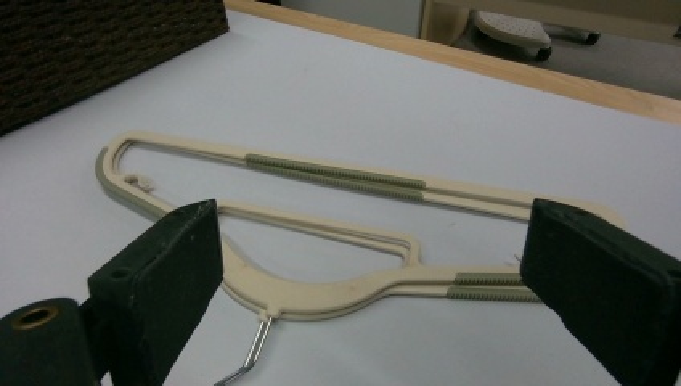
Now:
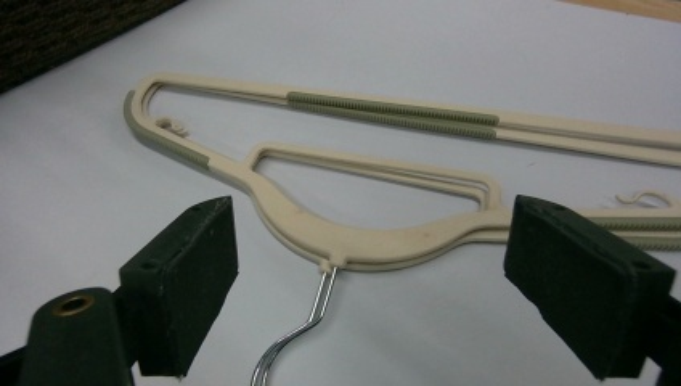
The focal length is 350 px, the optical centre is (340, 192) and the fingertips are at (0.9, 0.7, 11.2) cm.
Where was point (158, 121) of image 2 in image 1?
[126, 177]
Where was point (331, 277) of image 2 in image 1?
[267, 326]
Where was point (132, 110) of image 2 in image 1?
[103, 165]
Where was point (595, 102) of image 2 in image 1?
[510, 170]
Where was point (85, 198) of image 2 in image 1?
[49, 250]
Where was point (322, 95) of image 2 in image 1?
[275, 158]
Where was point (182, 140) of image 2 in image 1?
[145, 195]
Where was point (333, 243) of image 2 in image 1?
[271, 295]
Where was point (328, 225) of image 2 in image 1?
[268, 279]
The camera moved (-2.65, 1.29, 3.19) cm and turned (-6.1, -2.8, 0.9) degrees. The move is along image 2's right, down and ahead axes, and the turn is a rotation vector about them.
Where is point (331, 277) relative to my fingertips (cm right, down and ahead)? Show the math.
In image 1: (267, 326)
Lens distortion: small
With the camera's turn undone = (267, 326) rotated by (6.1, 2.8, -0.9) degrees = (289, 285)
Shift in x = 289 - 331 = -42 px
Pixels from centre = 289 - 340 = -51 px
Depth = (focal length · move right - pixels from centre · move ahead) / shift = (350 · (-2.65) - (-51) · 3.19) / (-42) = (-927.5 - (-162.69)) / (-42) = -764.81 / (-42) = 18.2 cm
Right of the camera = (x - centre x) · depth / focal length = (331 - 340) · 18.2 / 350 = -0.5 cm
Down from the camera = (y - centre y) · depth / focal length = (277 - 192) · 18.2 / 350 = 4.4 cm
From the fingertips = (right, down, depth) - fingertips = (-0.5, 4.4, 18.2) - (0.9, 0.7, 11.2) = (-1.4, 3.7, 7.0) cm
Between the fingers? no
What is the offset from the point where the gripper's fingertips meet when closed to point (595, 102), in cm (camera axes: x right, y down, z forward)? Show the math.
In image 1: (510, 170)
Lens distortion: small
With the camera's turn undone = (510, 170) rotated by (6.1, 2.8, -0.9) degrees = (533, 128)
Shift in x = 533 - 595 = -62 px
Pixels from centre = 533 - 340 = 193 px
Depth = (focal length · move right - pixels from centre · move ahead) / shift = (350 · (-2.65) - 193 · 3.19) / (-62) = (-927.5 - 615.67) / (-62) = -1543.17 / (-62) = 24.9 cm
Right of the camera ≈ 18.4 cm
Down from the camera ≈ -6.5 cm
From the fingertips = (right, down, depth) - fingertips = (18.4, -6.5, 24.9) - (0.9, 0.7, 11.2) = (17.5, -7.2, 13.7) cm
Between the fingers? no
